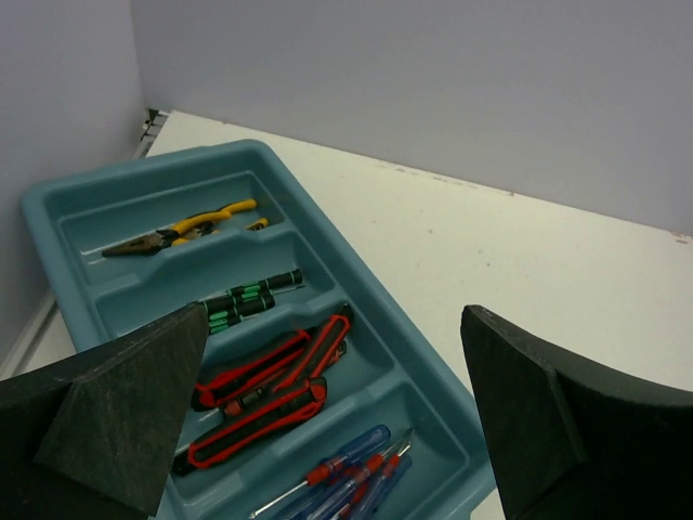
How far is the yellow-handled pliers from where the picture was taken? Its depth is about 0.521 meters.
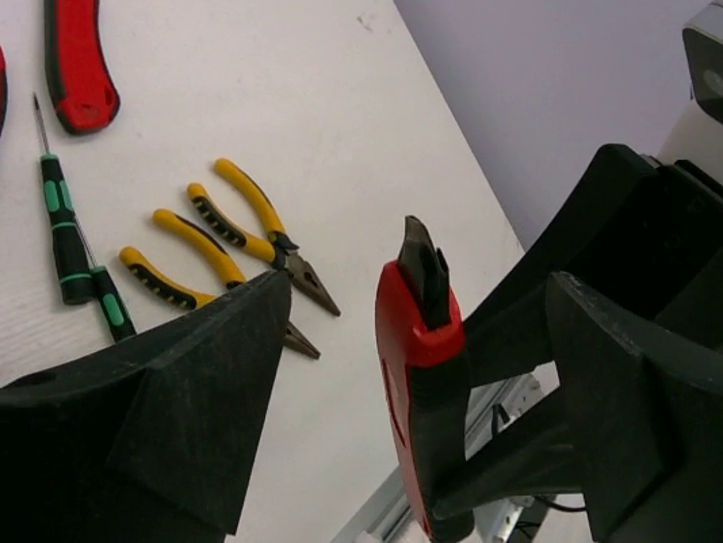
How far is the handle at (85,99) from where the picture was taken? Its depth is about 0.350 meters.
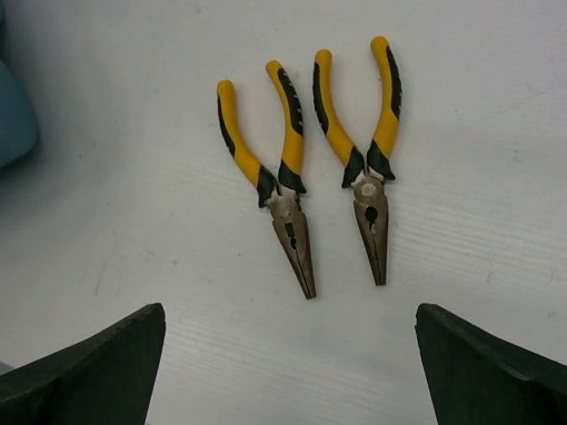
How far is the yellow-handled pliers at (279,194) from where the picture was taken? Its depth is about 0.291 meters.
